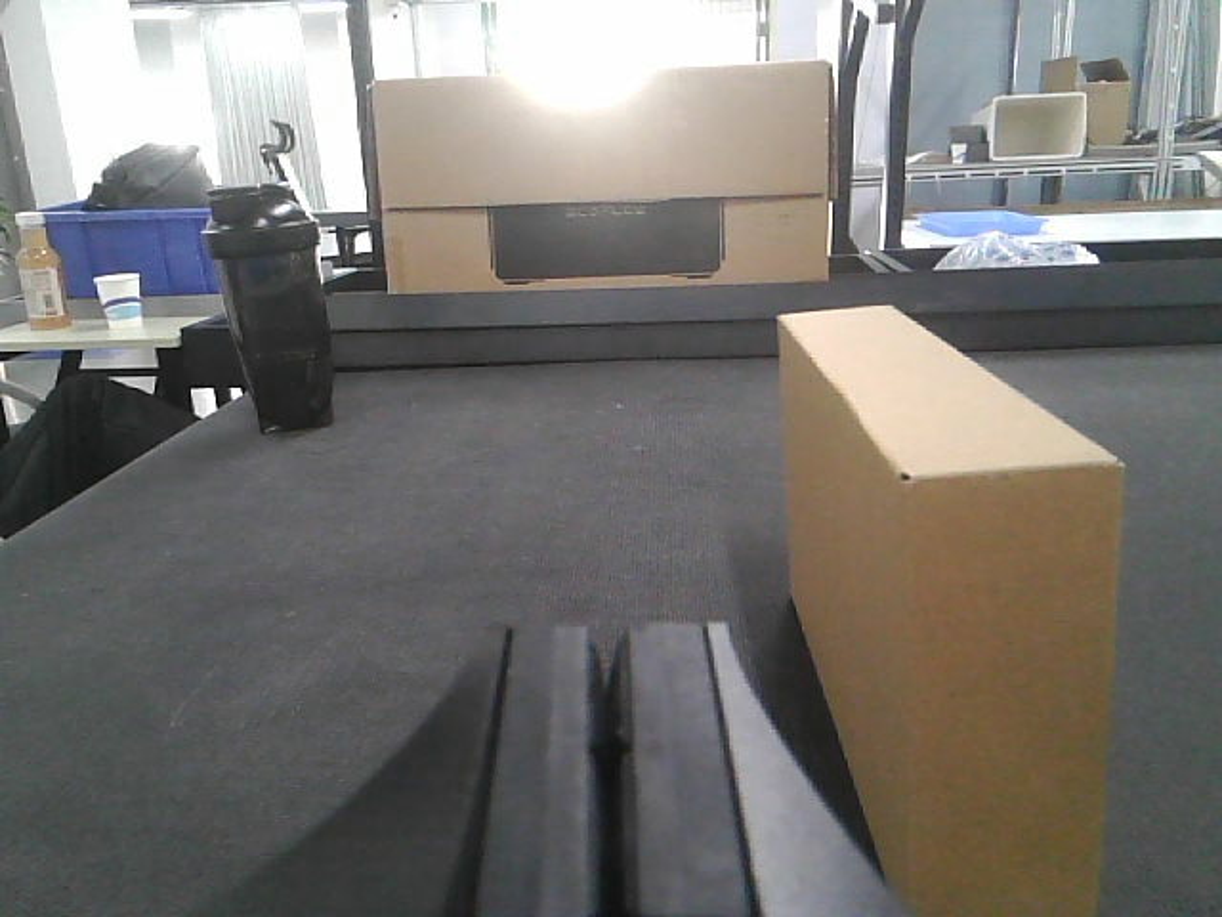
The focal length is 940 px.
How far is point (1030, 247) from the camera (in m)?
1.685
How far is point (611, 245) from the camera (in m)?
0.981
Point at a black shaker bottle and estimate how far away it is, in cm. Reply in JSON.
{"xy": [272, 304], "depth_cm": 76.4}
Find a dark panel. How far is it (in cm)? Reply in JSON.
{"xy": [608, 241], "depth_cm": 98.0}
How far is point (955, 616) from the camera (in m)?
0.242
